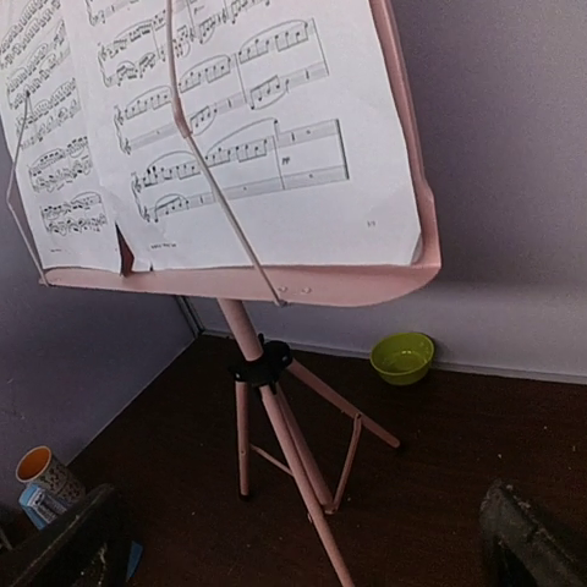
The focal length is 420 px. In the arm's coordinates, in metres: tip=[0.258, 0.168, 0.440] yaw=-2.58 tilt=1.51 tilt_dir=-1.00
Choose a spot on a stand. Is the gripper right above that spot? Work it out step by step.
Stand: pixel (268, 368)
Where the gripper would land: below the picture
Gap right in the picture ≈ -0.067 m
Gap up in the picture ≈ 0.239 m
Picture right, in the arm's axes = (cos(yaw), sin(yaw)) = (cos(-2.58), sin(-2.58)) = (-0.846, -0.533)
Picture up, in the arm's axes = (-sin(yaw), cos(yaw)) = (0.533, -0.846)
Move = gap right × picture right + gap up × picture up = -0.067 × (-0.846, -0.533) + 0.239 × (0.533, -0.846) = (0.184, -0.166) m
New position = tip + move = (0.258, 0.168) + (0.184, -0.166) = (0.442, 0.002) m
Distance to move = √(0.184² + (-0.166)²) = 0.248 m
Lined up (within 0.02 m)? 0.248 ≥ 0.02, so no
